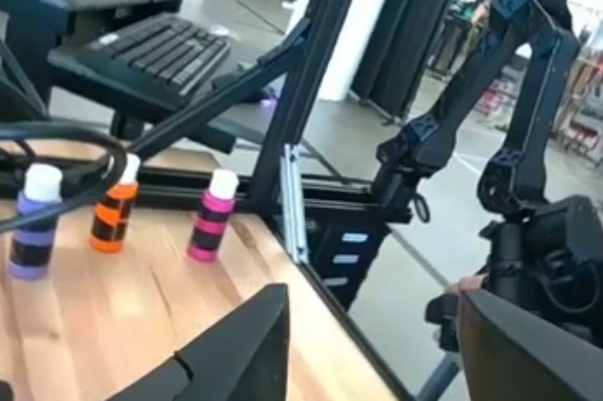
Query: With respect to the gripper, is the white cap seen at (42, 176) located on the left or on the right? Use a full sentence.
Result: Compared with the jaws, the white cap seen at (42, 176) is off to the left.
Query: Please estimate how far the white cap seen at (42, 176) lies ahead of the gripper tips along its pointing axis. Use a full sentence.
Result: Counting only the direction the gripper points, the white cap seen at (42, 176) is ahead of the jaw tips by 0.345 m.
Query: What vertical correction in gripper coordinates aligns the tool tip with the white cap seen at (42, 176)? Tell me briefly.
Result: It's 0.076 m down in the gripper's frame.
